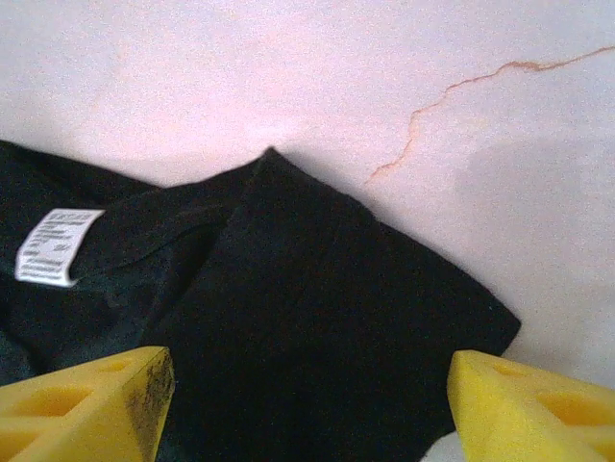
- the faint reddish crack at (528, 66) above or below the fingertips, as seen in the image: Above.
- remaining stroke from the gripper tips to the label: 3.8 centimetres.
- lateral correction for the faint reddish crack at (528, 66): Right.
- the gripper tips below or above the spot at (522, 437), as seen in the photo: Above.
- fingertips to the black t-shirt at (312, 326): 1.0 centimetres.
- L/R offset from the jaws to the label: 8.8 centimetres to the left.
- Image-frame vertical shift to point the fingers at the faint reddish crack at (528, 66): Up.
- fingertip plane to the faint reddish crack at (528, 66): 2.8 centimetres.
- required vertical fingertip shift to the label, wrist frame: 0.9 centimetres up.
